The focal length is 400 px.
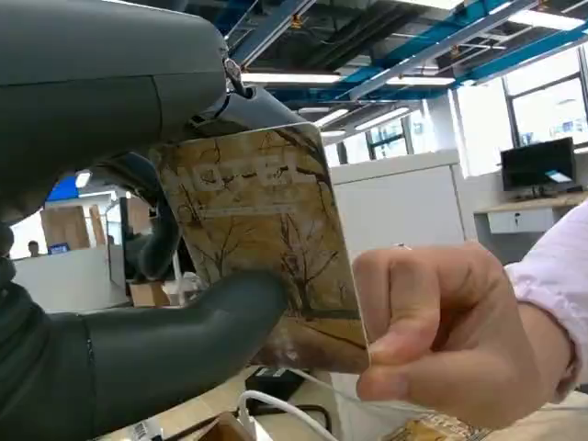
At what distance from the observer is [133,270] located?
1.04m

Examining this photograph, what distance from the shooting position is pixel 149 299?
947 millimetres

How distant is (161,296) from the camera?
92.4cm

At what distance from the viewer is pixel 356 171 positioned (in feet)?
1.13
